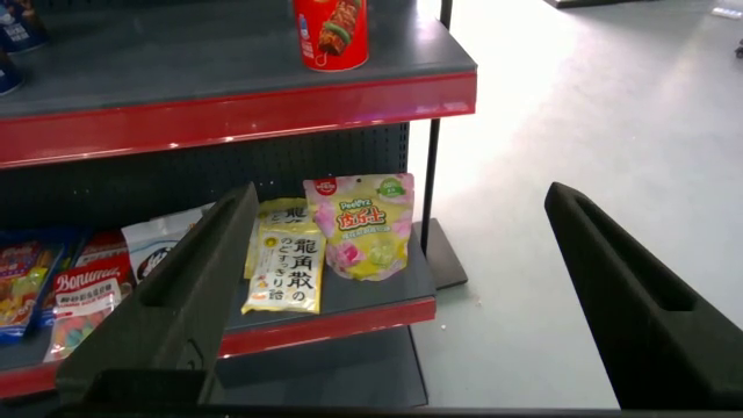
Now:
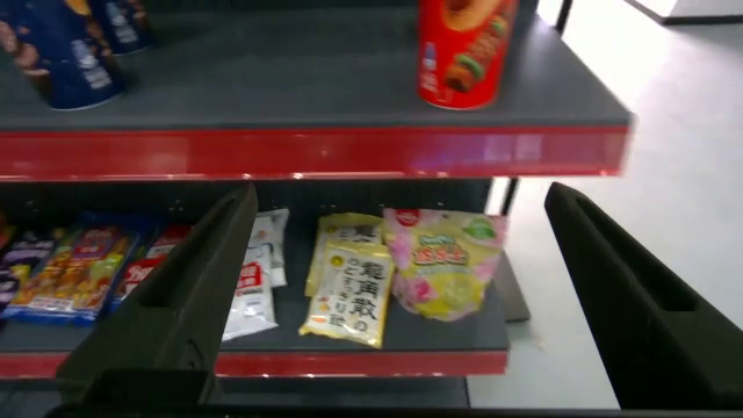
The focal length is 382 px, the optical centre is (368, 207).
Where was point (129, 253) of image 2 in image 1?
[54, 266]
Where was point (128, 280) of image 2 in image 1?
[57, 291]
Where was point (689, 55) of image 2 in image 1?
[582, 33]
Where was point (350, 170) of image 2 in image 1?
[248, 131]
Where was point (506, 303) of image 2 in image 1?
[444, 270]
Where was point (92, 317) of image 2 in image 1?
[20, 333]
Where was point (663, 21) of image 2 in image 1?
[558, 5]
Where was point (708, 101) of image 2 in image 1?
[600, 72]
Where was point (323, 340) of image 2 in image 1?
[264, 315]
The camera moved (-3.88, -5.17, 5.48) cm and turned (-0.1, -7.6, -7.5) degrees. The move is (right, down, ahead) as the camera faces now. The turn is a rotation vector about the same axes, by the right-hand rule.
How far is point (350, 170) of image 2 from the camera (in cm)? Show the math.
In image 1: (248, 131)
Lens distortion: small
With the camera's turn undone = (248, 131) rotated by (0.1, 7.6, 7.5) degrees = (312, 121)
Shift in y = 121 - 170 = -49 px
Pixels from centre = 121 - 207 = -86 px
Depth = (focal length · move down - pixels from centre · move ahead) / shift = (382 · (-5.17) - (-86) · 5.48) / (-49) = (-1974.94 - (-471.28)) / (-49) = -1503.66 / (-49) = 30.7 cm
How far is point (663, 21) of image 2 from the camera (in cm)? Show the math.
In image 1: (558, 5)
Lens distortion: small
With the camera's turn undone = (558, 5) rotated by (0.1, 7.6, 7.5) degrees = (654, 19)
Shift in x = 654 - 663 = -9 px, too small to triangulate
Depth by eye ≈ 297.3 cm
